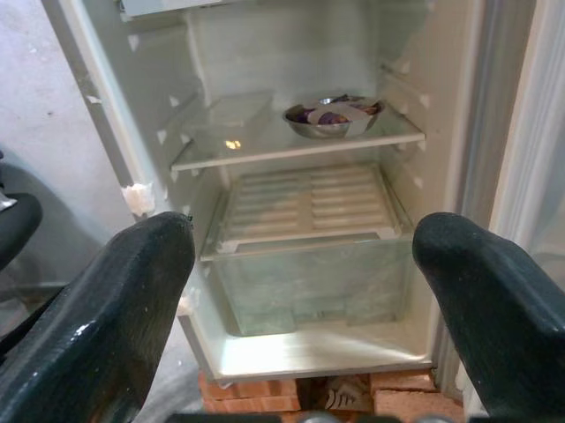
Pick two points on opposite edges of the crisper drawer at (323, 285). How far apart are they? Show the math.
Physical span ≈ 33.1 cm
Opposite edges: (227, 296), (409, 277)
Span in the image = √((409 - 227)² + (296 - 277)²) = 183 px
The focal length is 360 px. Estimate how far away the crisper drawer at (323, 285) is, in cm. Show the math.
Distance = focal length × physical span / span in the image = 360 × 33.1 / 183 = 65.1 cm
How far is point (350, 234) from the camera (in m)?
0.59
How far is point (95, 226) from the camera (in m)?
1.04
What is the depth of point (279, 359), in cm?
68.0
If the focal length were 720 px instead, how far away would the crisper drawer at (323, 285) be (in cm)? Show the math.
Distance = focal length × physical span / span in the image = 720 × 33.1 / 183 = 130.2 cm
